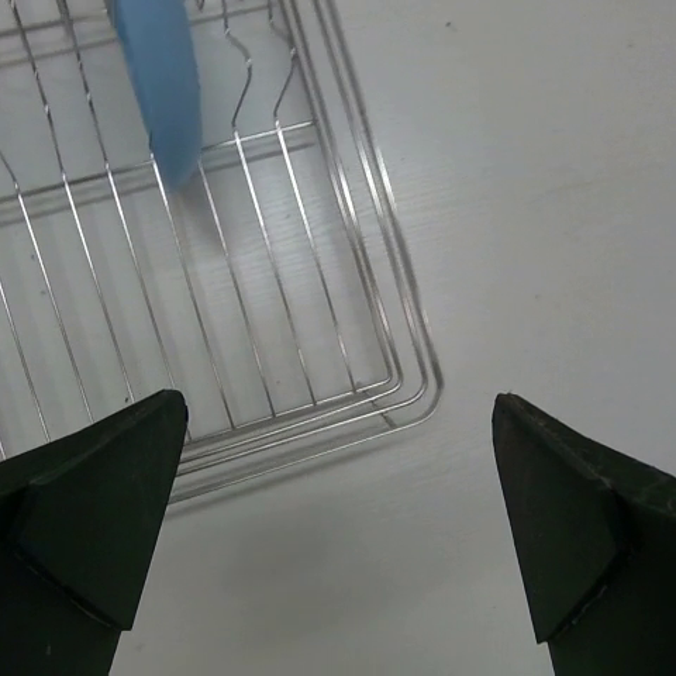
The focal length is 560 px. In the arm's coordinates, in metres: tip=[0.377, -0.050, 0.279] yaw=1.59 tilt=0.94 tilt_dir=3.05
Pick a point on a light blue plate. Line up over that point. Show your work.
Light blue plate: at (151, 27)
Spot straight below the gripper: (300, 381)
Gap right in the picture ≈ -0.068 m
Gap up in the picture ≈ 0.149 m
Picture right, in the arm's axes = (cos(yaw), sin(yaw)) = (cos(1.59), sin(1.59)) = (-0.019, 1.000)
Picture up, in the arm's axes = (-sin(yaw), cos(yaw)) = (-1.000, -0.019)
Move = gap right × picture right + gap up × picture up = -0.068 × (-0.019, 1.000) + 0.149 × (-1.000, -0.019) = (-0.148, -0.071) m
New position = tip + move = (0.377, -0.050) + (-0.148, -0.071) = (0.229, -0.121) m
Distance to move = √((-0.148)² + (-0.071)²) = 0.164 m
Lined up before the move (within 0.02 m)? 0.164 ≥ 0.02, so no
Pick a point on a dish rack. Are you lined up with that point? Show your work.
Dish rack: at (82, 289)
Spot straight below the gripper: (300, 381)
Gap right in the picture ≈ -0.157 m
Gap up in the picture ≈ 0.066 m
Picture right, in the arm's axes = (cos(yaw), sin(yaw)) = (cos(1.59), sin(1.59)) = (-0.019, 1.000)
Picture up, in the arm's axes = (-sin(yaw), cos(yaw)) = (-1.000, -0.019)
Move = gap right × picture right + gap up × picture up = -0.157 × (-0.019, 1.000) + 0.066 × (-1.000, -0.019) = (-0.063, -0.158) m
New position = tip + move = (0.377, -0.050) + (-0.063, -0.158) = (0.314, -0.208) m
Distance to move = √((-0.063)² + (-0.158)²) = 0.170 m
Lined up (within 0.02 m)? 0.170 ≥ 0.02, so no
